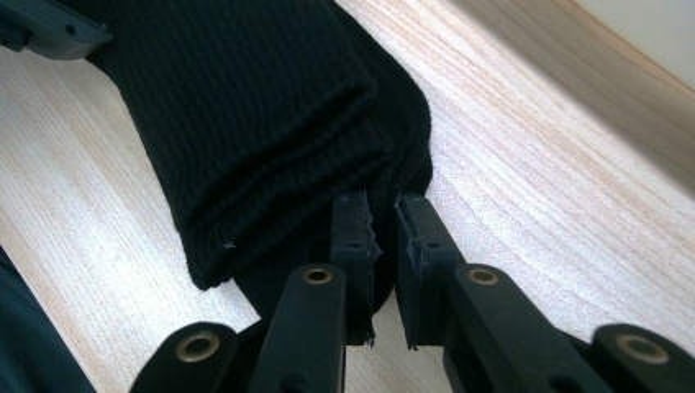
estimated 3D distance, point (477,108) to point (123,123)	5 inches.
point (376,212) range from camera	4 inches.
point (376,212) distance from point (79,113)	5 inches.
